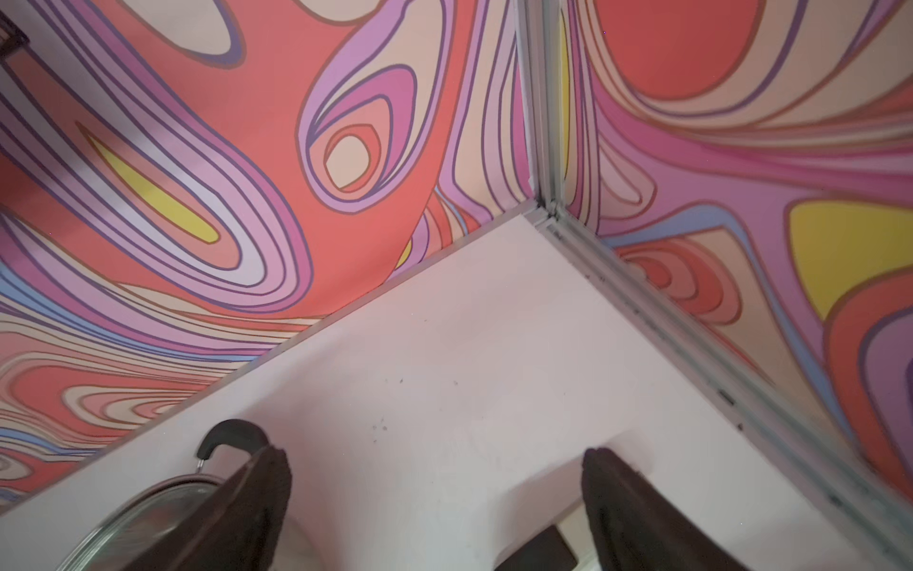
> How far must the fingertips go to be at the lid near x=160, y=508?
About 353 mm.
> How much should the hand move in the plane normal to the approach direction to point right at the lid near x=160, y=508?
260 mm to the left; 211 mm down.
